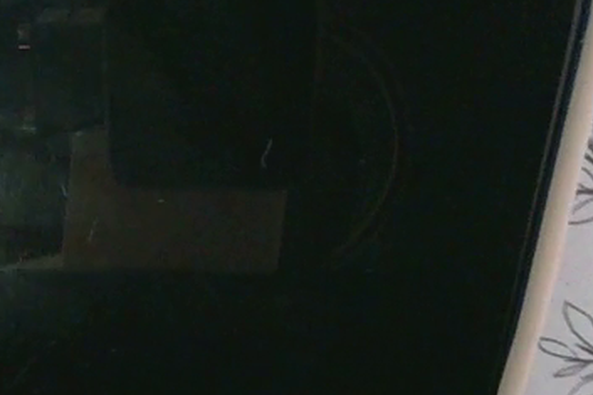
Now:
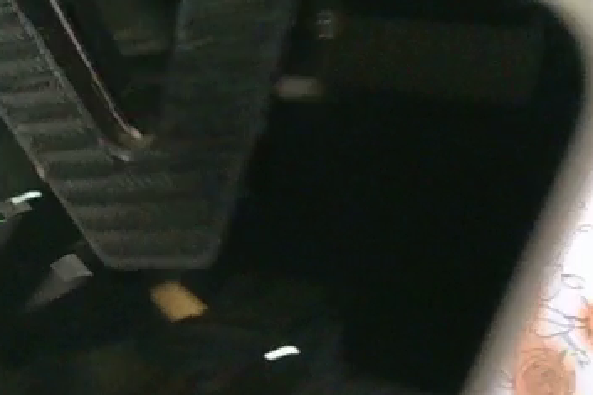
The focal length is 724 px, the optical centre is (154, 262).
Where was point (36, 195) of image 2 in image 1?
moved
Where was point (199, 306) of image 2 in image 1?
moved
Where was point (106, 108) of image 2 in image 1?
moved
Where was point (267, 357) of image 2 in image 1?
moved
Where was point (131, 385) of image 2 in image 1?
moved
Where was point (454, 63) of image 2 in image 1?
on the gripper
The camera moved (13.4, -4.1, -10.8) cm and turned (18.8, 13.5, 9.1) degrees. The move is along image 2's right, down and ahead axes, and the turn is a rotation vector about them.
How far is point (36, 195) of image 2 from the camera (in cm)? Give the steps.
Match in image 1: it moved, so can't triangulate
Depth by eye: about 9.0 cm
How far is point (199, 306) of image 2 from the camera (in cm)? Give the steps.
Match in image 1: it moved, so can't triangulate
Depth by eye: about 8.9 cm
